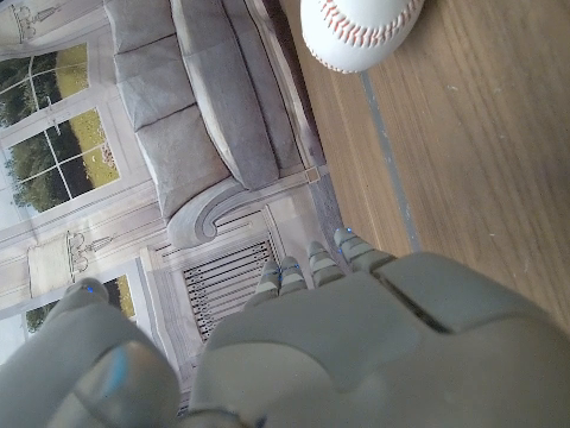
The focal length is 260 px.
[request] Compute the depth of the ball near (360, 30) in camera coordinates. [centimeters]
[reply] Its depth is about 15.4 cm.
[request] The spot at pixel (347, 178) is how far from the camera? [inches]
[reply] Approximately 16.8 in.
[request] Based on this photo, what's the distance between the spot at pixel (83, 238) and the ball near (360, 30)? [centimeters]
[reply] Somewhere around 61.6 cm.
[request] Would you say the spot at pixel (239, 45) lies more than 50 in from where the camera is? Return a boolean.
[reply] False
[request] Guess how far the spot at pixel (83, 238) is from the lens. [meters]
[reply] The camera is 0.518 m from the spot at pixel (83, 238).
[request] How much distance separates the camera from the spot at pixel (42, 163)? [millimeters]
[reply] Maybe 514 mm.
